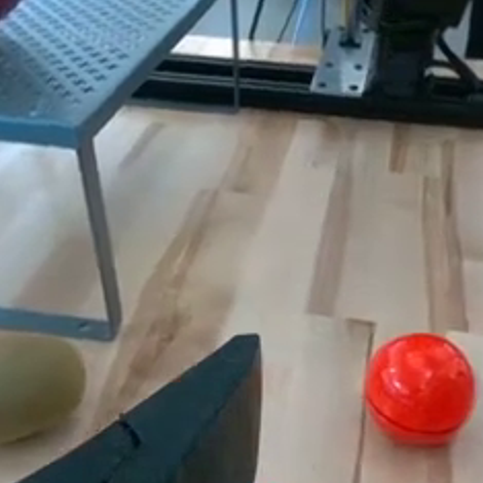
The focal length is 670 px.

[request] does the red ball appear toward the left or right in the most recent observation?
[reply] right
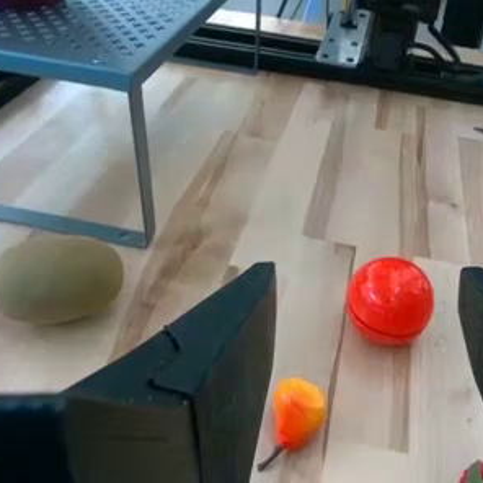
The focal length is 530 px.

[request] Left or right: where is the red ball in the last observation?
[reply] right
